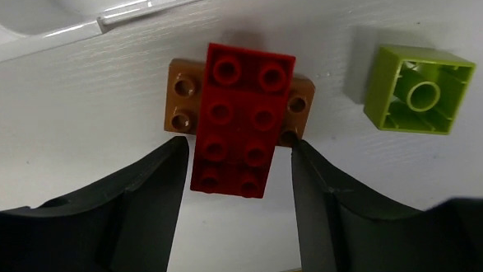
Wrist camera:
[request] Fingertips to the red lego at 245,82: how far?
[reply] 3.9 centimetres.
